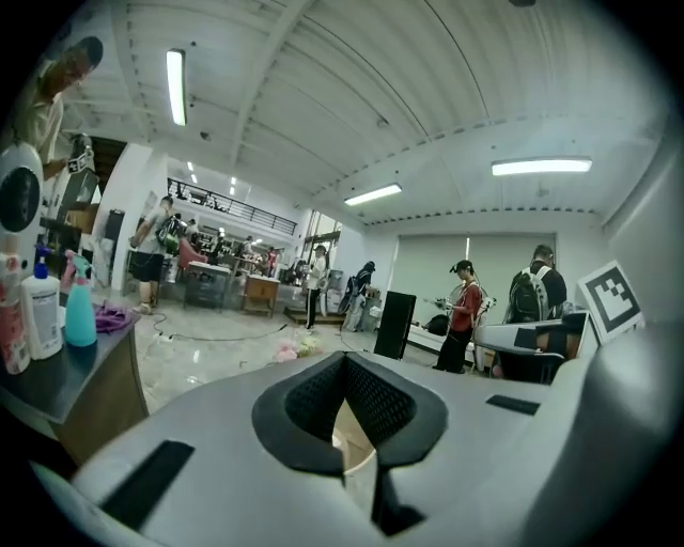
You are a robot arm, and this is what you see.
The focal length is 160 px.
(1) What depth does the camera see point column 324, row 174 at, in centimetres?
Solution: 268.3 centimetres.
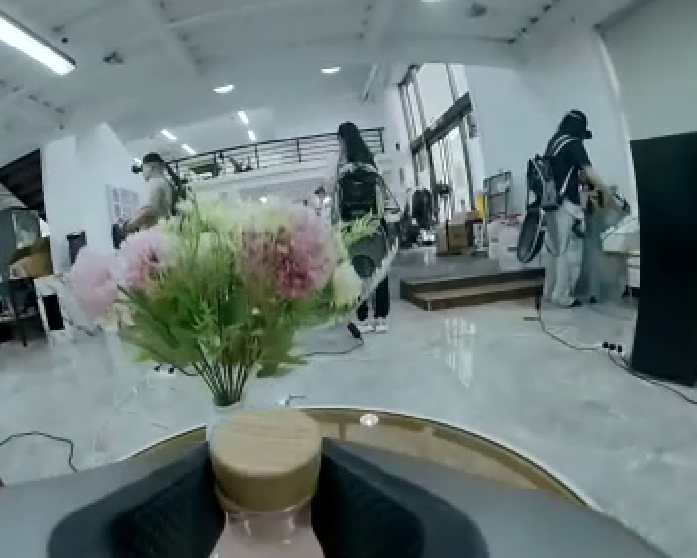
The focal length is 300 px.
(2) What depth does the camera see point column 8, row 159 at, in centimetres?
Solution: 221.6 centimetres.
